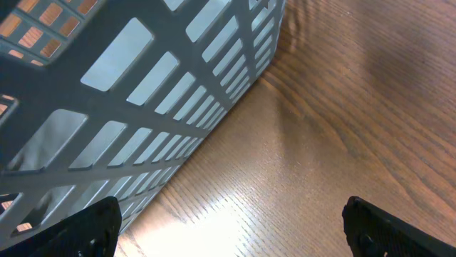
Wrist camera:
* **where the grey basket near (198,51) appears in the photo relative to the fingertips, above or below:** Above.
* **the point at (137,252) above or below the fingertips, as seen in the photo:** Below.
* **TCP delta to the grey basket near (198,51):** Left: 1 centimeter, up: 6 centimeters, forward: 4 centimeters.
